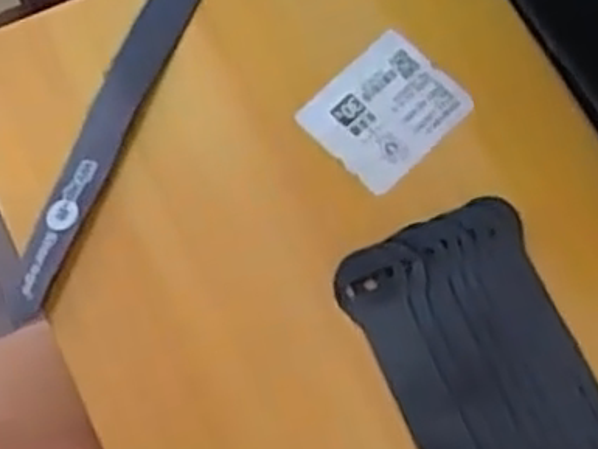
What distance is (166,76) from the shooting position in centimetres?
40.3

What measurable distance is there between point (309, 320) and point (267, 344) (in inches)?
0.70

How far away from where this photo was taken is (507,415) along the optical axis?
1.184ft

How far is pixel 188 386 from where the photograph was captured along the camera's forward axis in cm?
37.5

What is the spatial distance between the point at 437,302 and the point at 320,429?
0.06 m

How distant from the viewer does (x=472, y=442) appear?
0.36m

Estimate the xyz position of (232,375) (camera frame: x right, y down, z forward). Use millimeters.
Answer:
(-25, 56, 375)

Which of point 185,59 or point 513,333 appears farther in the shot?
point 185,59

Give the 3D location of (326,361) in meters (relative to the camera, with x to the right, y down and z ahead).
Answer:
(0.010, 0.051, 0.372)

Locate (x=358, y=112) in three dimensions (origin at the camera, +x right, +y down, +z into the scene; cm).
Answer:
(2.4, -4.5, 40.3)

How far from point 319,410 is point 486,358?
65 mm

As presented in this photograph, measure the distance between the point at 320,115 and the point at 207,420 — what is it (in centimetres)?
12.7

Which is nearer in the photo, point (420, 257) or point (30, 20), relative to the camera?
point (420, 257)

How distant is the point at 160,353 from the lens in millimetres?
378

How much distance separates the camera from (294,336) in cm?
37.5

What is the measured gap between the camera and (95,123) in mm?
395

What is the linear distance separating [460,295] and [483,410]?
0.139ft

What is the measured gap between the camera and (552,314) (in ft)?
1.21

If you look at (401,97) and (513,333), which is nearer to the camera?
(513,333)

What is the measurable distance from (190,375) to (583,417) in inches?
5.73

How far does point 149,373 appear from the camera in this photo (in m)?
0.38
